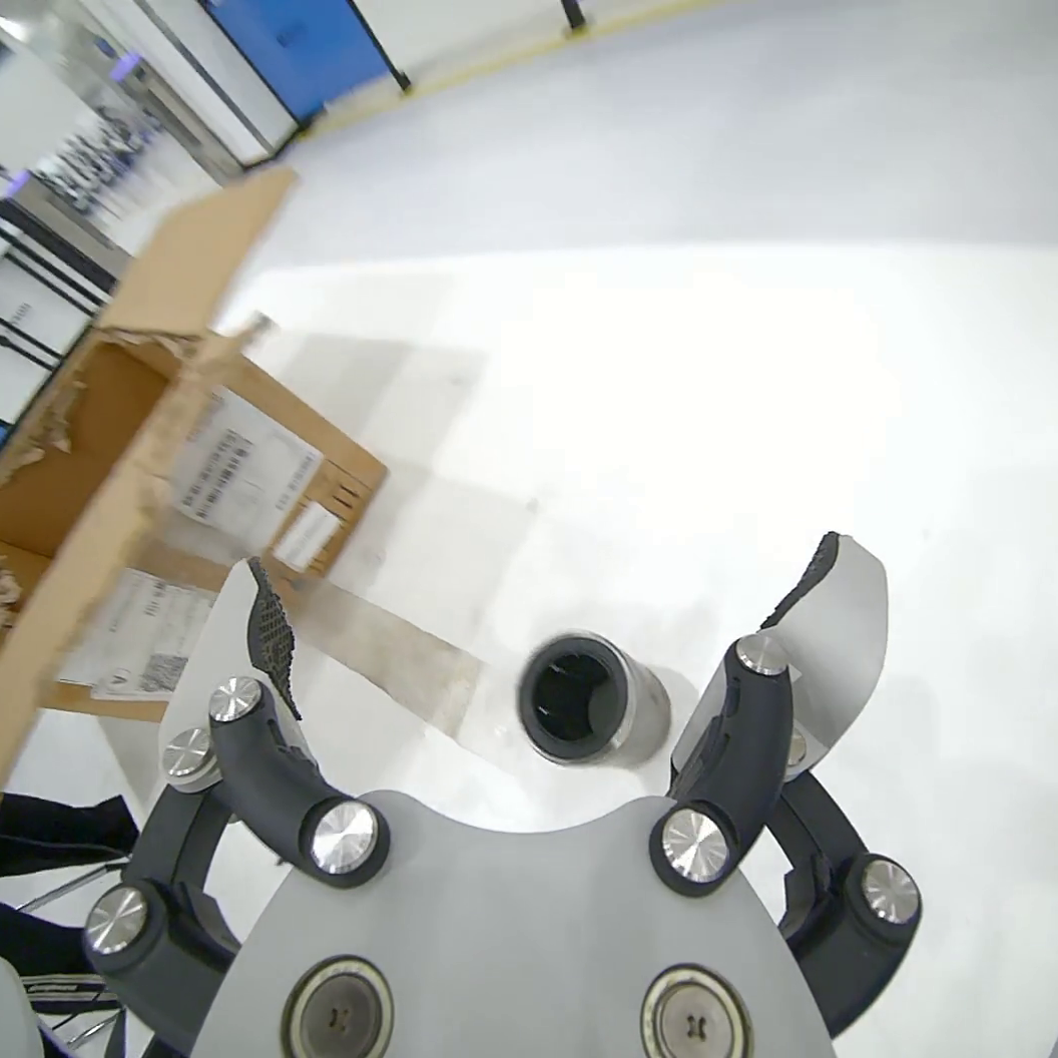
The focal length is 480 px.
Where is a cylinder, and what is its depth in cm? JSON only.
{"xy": [589, 703], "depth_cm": 21.1}
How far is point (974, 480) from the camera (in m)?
0.213
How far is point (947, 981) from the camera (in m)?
0.153
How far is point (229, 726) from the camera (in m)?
0.074
